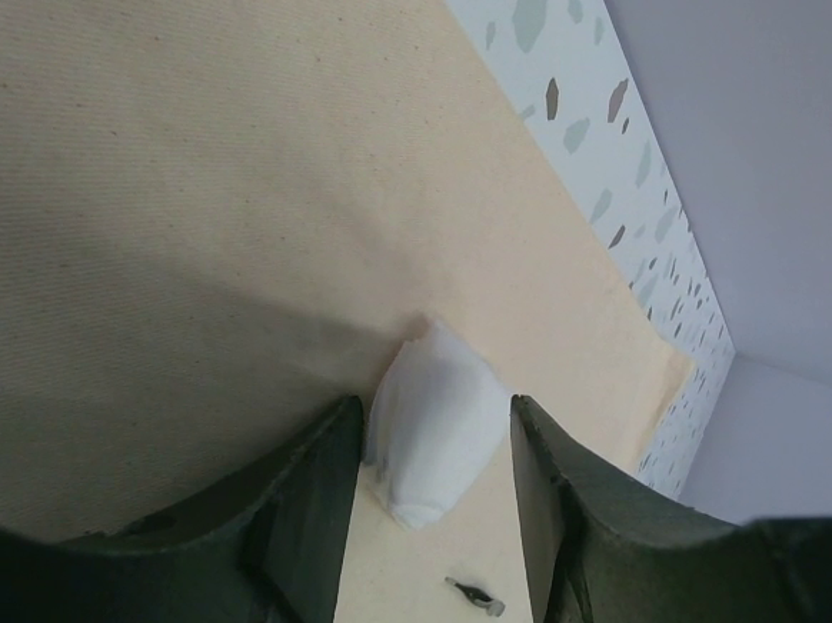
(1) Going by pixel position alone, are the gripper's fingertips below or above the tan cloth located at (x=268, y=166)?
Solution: Below
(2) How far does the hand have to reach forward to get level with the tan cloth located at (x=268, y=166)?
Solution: 1.0 centimeters
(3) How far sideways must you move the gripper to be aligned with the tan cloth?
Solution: Left 3.0 centimeters
